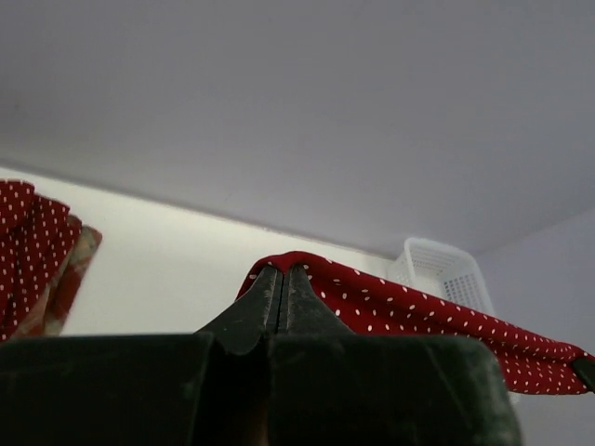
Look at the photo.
Guess how far the spot at pixel x=144, y=76 is from the lens. In inches, please. Answer in a sentence. The depth is 16.1 in.
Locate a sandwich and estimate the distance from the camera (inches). This photo doesn't show any sandwich.
Between the red cloth at pixel x=418, y=311 and the spot at pixel x=28, y=72, how much farther out is the latter, in inches? Answer in a sentence. The gap is 7.3 in.
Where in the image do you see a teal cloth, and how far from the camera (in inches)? No teal cloth in view, so I can't say.
